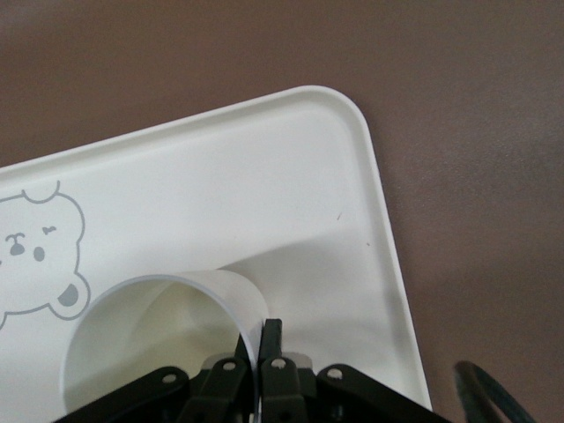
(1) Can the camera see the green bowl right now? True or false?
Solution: false
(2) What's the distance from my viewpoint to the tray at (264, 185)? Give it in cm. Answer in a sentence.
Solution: The depth of the tray at (264, 185) is 20.2 centimetres.
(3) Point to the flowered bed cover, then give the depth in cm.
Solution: I'd need a view that shows the flowered bed cover, and this one doesn't.
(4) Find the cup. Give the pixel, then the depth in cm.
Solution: (150, 339), 18.3 centimetres
